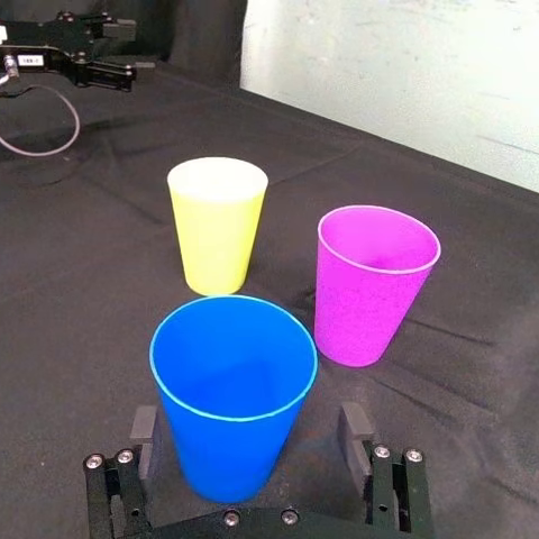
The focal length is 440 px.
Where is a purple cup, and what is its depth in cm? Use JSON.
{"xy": [377, 255], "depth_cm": 27.0}
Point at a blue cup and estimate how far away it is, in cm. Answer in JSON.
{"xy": [233, 359], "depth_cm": 20.9}
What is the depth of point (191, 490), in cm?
20.6
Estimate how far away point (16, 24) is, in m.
0.401
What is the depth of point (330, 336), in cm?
25.9
